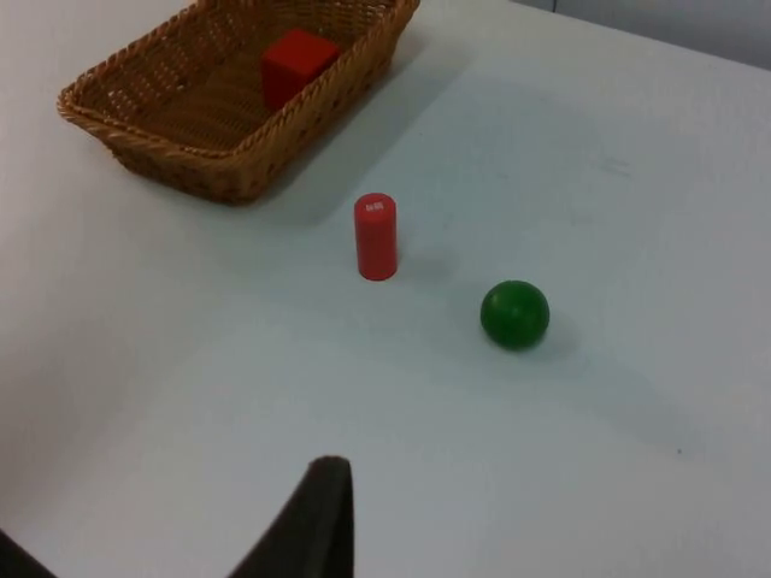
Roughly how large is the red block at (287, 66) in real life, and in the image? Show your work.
Actual size ≈ 6.4 cm
Endpoints: (263, 88), (321, 37)
Size in pixels = sqrt((321 - 263)^2 + (88 - 37)^2) = 77 px
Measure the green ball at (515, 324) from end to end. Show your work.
Actual size ≈ 4.4 cm
Endpoints: (515, 281), (515, 349)
Size in pixels = 349 - 281 = 68 px
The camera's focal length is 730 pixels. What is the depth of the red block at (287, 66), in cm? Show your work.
Depth = focal length * actual size / size in pixels = 730 * 6.4 / 77 = 60.7 cm
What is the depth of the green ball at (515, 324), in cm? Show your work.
Depth = focal length * actual size / size in pixels = 730 * 4.4 / 68 = 47.2 cm
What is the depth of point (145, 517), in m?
0.420
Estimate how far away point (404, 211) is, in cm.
57.7
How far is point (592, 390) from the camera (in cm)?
46.2
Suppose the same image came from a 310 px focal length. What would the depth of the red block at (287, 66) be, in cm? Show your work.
Depth = focal length * actual size / size in pixels = 310 * 6.4 / 77 = 25.8 cm
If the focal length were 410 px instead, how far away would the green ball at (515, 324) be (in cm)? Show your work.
Depth = focal length * actual size / size in pixels = 410 * 4.4 / 68 = 26.5 cm
